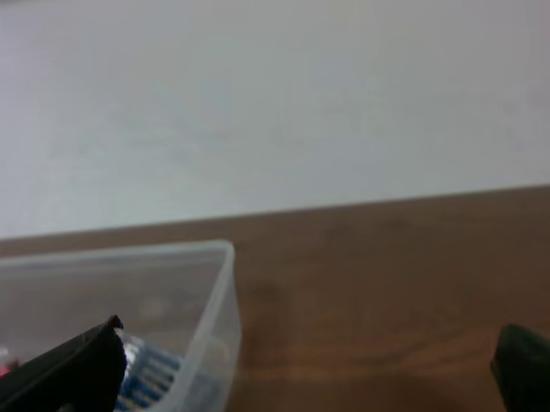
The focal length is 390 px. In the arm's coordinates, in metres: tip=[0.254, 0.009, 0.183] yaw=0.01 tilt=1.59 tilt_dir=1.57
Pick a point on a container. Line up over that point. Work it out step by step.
Container: pixel (10, 306)
Where the gripper would land: below the image
Error right in the image ≈ -0.319 m
Error up in the image ≈ 0.242 m
Image right, in the arm's axes = (cos(yaw), sin(yaw)) = (cos(0.01), sin(0.01)) = (1.000, 0.010)
Image up, in the arm's axes = (-sin(yaw), cos(yaw)) = (-0.010, 1.000)
Move = error right · image right + error up · image up = -0.319 · (1.000, 0.010) + 0.242 · (-0.010, 1.000) = (-0.321, 0.239) m
Target = tip + move = (0.254, 0.009) + (-0.321, 0.239) = (-0.067, 0.248) m
Length of the move = √((-0.321)² + 0.239²) = 0.400 m
Lined up before moving (within 0.02 m)? 0.400 ≥ 0.02, so no
